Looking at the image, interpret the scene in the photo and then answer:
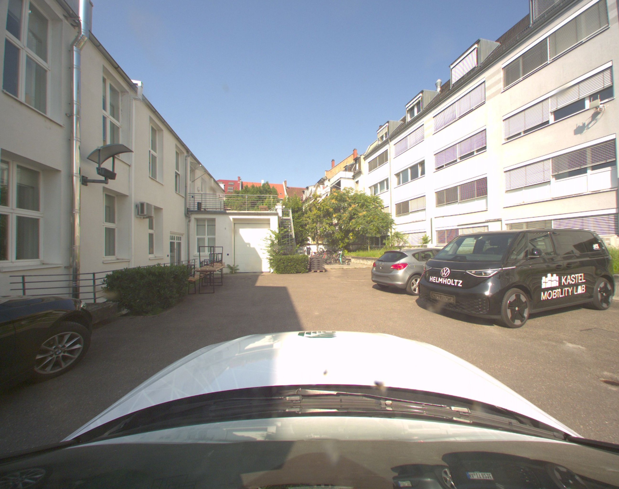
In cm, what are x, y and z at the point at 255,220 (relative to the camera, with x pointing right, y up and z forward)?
(-404, 156, 1605)

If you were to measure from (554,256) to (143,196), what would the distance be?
13.5 meters

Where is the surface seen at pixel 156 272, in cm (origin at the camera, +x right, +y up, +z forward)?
(-359, -67, 529)

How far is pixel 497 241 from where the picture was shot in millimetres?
6082

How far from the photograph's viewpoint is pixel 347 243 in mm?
24250

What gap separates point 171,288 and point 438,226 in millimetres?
18644

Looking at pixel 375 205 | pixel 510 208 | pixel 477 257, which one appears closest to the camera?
pixel 477 257

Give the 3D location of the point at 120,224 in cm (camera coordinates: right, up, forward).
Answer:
(-731, 70, 873)

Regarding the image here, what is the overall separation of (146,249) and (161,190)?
10.5 ft

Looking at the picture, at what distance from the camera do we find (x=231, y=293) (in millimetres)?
7635

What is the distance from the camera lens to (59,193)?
6.02 m

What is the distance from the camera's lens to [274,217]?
15667mm

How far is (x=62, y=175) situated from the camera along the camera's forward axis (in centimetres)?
606

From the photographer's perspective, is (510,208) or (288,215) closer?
(510,208)

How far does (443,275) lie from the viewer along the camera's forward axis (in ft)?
16.5

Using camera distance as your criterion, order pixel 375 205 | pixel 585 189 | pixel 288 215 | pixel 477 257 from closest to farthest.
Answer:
pixel 477 257 < pixel 585 189 < pixel 375 205 < pixel 288 215

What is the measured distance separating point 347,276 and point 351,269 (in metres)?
3.82

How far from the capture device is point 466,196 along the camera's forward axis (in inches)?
771

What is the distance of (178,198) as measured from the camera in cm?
1344

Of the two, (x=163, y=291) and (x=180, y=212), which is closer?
(x=163, y=291)

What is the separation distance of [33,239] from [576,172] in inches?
838

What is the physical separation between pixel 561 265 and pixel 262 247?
565 inches

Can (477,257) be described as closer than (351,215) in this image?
Yes
